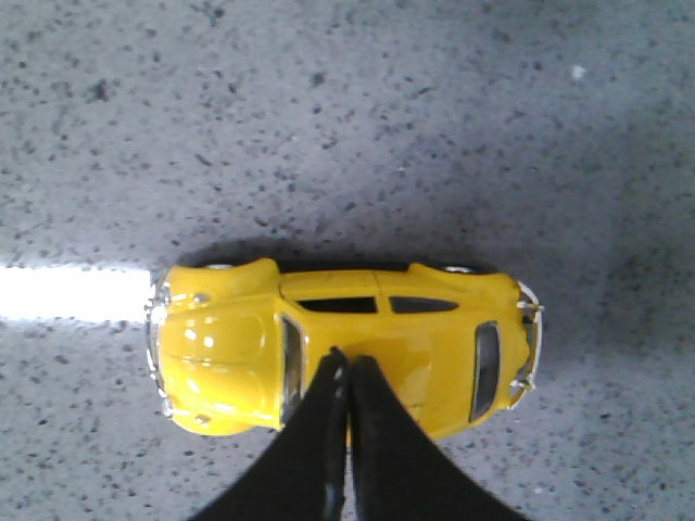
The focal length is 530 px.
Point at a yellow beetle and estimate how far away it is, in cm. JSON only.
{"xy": [240, 335], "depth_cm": 13.1}
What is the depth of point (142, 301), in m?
0.158
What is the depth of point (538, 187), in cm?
16.4
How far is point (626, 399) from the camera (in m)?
0.179
